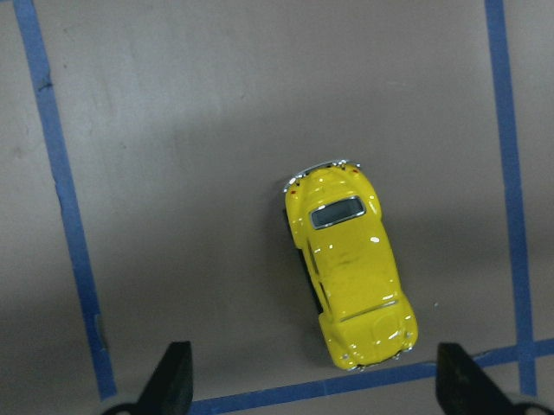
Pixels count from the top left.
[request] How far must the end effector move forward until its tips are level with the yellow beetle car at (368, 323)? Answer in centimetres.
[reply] 3.8
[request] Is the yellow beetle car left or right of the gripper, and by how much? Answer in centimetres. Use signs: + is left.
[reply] -3.2
